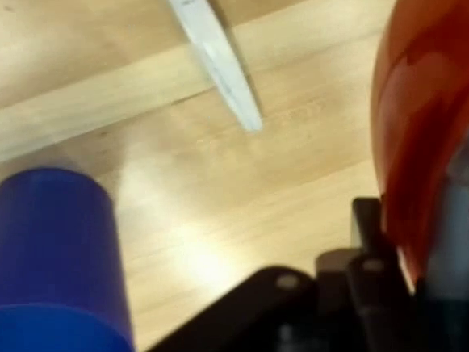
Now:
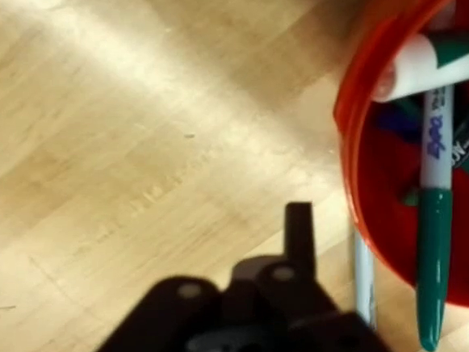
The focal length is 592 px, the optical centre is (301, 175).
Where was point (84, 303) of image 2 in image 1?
out of view
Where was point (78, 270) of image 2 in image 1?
out of view
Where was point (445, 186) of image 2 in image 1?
moved
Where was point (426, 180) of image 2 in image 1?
moved
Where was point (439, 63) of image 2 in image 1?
moved
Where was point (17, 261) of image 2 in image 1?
out of view
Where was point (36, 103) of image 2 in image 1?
out of view
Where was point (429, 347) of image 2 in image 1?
out of view
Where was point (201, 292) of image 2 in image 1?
on the gripper
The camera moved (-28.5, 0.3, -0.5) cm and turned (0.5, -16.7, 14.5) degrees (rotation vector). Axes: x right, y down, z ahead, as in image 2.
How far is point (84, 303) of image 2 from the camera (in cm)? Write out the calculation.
Same point in image 1: out of view, so can't triangulate
Depth by eye ≈ 29.0 cm
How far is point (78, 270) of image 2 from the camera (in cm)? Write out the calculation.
Same point in image 1: out of view, so can't triangulate
Depth by eye ≈ 27.8 cm
